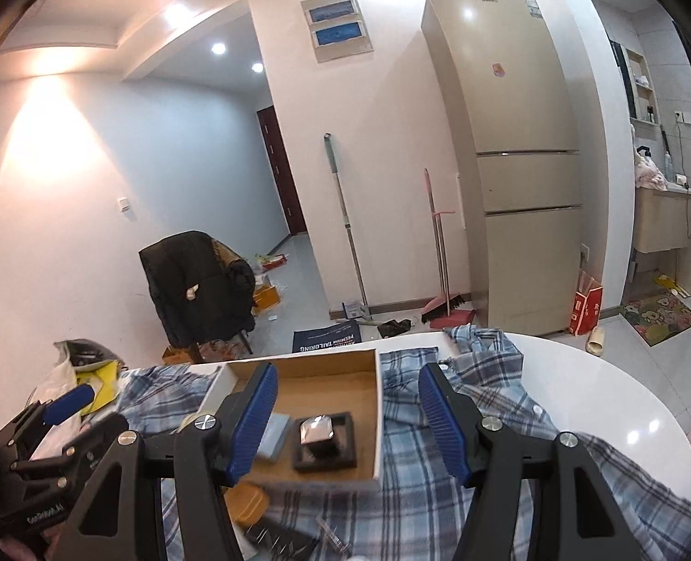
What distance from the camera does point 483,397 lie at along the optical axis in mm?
261

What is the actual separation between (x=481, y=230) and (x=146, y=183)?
236.8 centimetres

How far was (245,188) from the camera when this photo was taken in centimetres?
335.8

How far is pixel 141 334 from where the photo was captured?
1.612 metres

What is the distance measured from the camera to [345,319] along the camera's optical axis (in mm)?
1912

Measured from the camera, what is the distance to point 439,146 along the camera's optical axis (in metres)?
1.373

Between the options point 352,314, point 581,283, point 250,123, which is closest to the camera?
point 581,283

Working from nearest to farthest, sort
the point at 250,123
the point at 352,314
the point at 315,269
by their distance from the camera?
the point at 352,314 → the point at 315,269 → the point at 250,123

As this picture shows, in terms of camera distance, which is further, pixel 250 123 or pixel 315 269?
pixel 250 123

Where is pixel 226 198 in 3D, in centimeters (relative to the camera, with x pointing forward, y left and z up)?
(293.9, 134.4, 94.2)

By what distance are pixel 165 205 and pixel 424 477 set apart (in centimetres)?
254.4

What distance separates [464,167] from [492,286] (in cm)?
59.5

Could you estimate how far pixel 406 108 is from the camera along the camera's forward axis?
4.318 ft

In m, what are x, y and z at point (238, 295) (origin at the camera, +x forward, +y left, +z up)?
(1.485, 0.589, -0.079)

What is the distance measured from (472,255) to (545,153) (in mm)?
710

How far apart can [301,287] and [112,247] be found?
1.675 meters

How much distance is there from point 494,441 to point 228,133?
152.06 inches

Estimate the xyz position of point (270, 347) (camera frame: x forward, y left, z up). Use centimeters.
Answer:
(181.9, 50.2, -44.4)

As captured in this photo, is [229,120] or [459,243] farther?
[229,120]

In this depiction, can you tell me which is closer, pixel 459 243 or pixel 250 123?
pixel 459 243

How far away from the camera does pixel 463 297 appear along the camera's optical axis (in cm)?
169.8

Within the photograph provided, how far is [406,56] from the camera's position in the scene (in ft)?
3.852

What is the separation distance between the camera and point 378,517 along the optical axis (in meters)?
0.194
